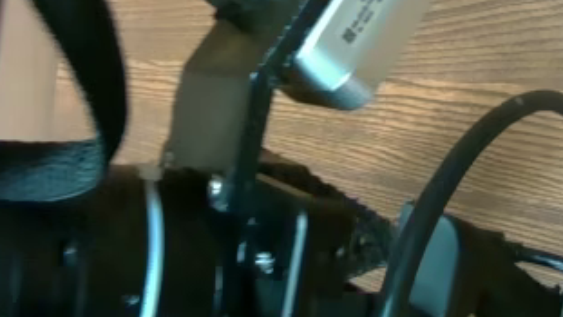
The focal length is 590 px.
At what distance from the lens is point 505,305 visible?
150 millimetres

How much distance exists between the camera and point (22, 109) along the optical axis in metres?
0.816

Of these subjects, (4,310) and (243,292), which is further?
(243,292)

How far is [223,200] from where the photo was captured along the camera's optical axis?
14.5 cm

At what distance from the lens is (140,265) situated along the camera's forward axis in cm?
13.2

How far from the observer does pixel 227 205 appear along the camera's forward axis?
145 millimetres

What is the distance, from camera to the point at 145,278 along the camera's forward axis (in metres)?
0.132

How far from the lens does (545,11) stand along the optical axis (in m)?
0.348

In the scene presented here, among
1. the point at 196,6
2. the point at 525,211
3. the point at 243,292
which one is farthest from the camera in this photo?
the point at 196,6

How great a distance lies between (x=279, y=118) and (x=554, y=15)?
0.246 metres

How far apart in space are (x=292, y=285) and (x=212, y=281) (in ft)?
0.073

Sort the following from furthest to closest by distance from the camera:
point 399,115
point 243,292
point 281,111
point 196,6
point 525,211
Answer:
point 196,6 → point 281,111 → point 399,115 → point 525,211 → point 243,292

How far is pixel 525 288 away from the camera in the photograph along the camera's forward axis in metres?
0.154

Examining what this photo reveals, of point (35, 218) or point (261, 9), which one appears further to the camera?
point (261, 9)

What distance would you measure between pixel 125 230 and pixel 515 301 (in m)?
0.101

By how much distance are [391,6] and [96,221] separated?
8.5 centimetres

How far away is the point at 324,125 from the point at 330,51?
13.21 inches

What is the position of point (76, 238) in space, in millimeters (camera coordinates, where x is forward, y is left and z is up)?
(128, 41, -16)

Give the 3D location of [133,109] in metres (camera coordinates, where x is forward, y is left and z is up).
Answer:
(0.681, 0.159, 0.053)

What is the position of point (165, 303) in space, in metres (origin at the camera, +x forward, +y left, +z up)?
(0.133, 0.024, -0.032)

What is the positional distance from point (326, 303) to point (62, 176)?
2.43 inches

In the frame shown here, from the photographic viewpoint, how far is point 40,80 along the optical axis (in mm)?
824
